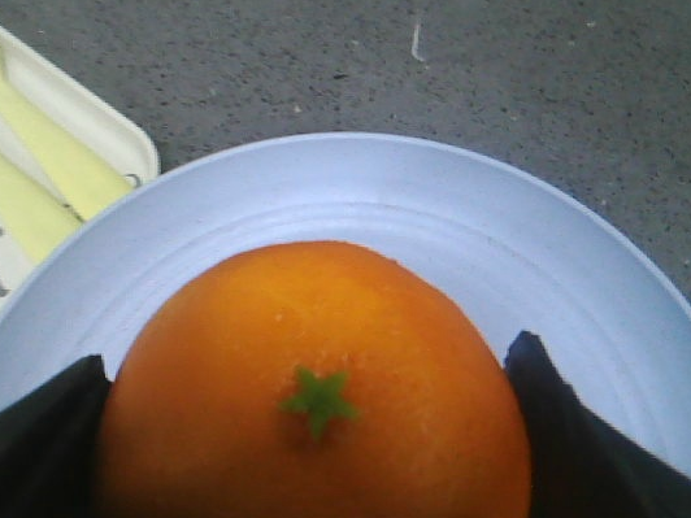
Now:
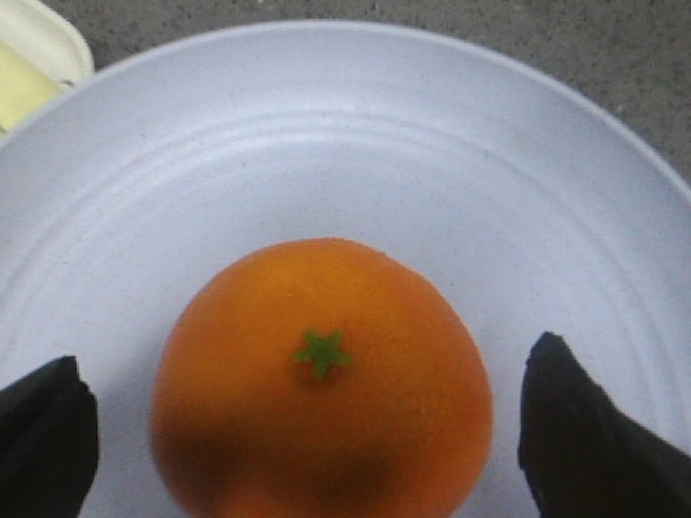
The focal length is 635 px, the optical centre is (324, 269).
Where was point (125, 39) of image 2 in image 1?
[182, 140]
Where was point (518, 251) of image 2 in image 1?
[519, 323]
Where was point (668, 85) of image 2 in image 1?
[645, 183]
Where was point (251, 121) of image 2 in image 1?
[288, 210]
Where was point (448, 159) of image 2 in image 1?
[457, 244]
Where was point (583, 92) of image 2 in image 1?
[572, 189]
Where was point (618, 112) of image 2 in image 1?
[602, 205]
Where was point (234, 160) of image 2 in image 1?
[273, 242]
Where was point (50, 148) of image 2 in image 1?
[122, 231]
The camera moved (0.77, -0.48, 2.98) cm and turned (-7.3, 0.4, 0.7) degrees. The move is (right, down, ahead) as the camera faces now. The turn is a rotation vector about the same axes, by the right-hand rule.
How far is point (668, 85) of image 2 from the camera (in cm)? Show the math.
In image 1: (645, 183)
Lens distortion: small
With the camera's turn undone = (645, 183) rotated by (7.3, -0.4, -0.7) degrees = (646, 95)
Shift in x = 646 − 668 = -22 px
Pixels from centre = 646 − 324 = 322 px
Depth = (focal length × move right − pixels from centre × move ahead) ÷ shift = (635 × 0.77 − 322 × 2.98) ÷ (-22) = (488.95 − 959.56) ÷ (-22) = -470.61 ÷ (-22) = 21.4 cm
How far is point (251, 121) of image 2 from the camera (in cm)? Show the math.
In image 1: (288, 210)
Lens distortion: small
With the camera's turn undone = (288, 210) rotated by (7.3, -0.4, -0.7) degrees = (282, 127)
Shift in x = 282 − 251 = 31 px
Pixels from centre = 282 − 324 = -42 px
Depth = (focal length × move right − pixels from centre × move ahead) ÷ shift = (635 × 0.77 − (-42) × 2.98) ÷ 31 = (488.95 − (-125.16)) ÷ 31 = 614.11 ÷ 31 = 19.8 cm
